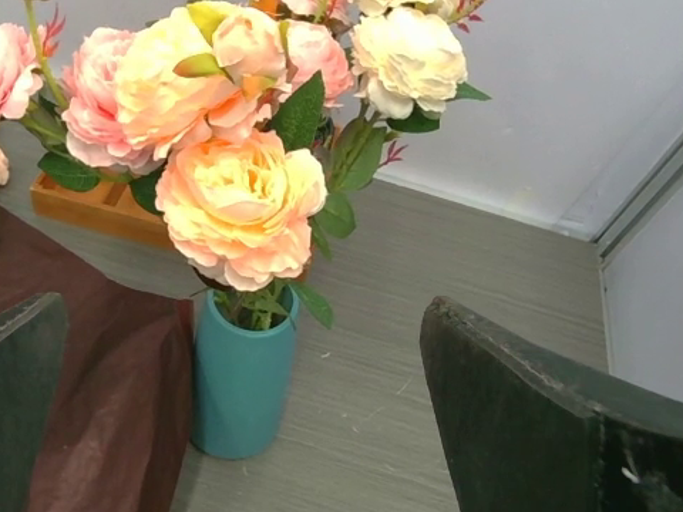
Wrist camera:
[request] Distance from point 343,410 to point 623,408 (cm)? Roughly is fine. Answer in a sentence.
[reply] Point 343,410 lies at a distance from point 623,408 of about 60 cm.
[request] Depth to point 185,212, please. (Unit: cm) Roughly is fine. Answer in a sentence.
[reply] The range from the camera to point 185,212 is 26 cm.
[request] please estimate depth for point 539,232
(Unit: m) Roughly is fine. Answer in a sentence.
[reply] Point 539,232 sits 0.92 m from the camera.
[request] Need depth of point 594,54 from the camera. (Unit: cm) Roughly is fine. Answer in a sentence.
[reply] In this image, the depth of point 594,54 is roughly 75 cm.
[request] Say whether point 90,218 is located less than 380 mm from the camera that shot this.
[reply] nope
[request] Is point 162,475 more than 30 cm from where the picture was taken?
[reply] yep
